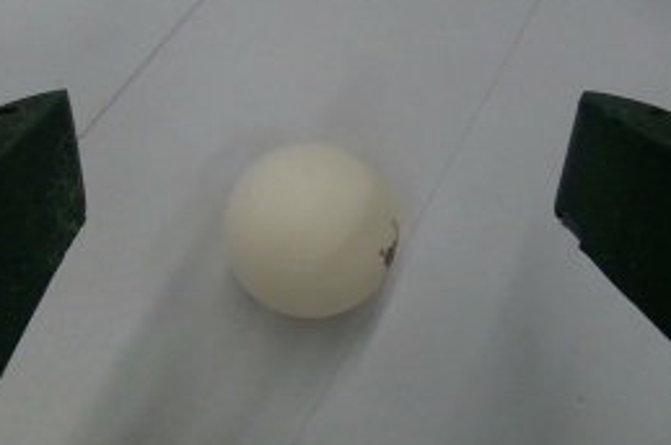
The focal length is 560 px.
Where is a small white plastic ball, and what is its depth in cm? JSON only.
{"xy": [307, 228], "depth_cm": 11.6}
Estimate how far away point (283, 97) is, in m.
0.169
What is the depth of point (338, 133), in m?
0.166
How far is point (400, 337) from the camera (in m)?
0.144
